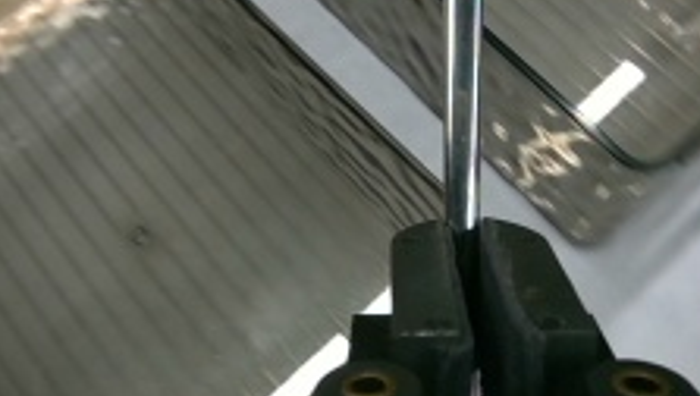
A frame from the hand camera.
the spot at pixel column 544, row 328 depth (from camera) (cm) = 7
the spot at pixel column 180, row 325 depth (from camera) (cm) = 25
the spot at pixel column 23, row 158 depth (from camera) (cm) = 29
